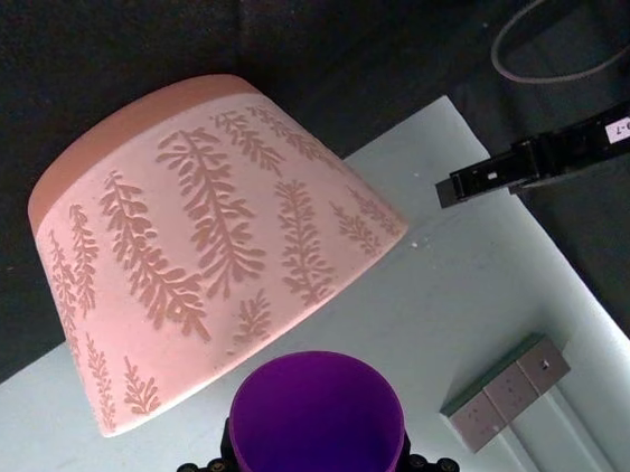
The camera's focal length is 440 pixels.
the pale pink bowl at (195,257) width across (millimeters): 98
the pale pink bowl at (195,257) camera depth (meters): 0.111
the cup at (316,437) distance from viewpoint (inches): 6.5
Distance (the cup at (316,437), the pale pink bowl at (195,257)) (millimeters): 93
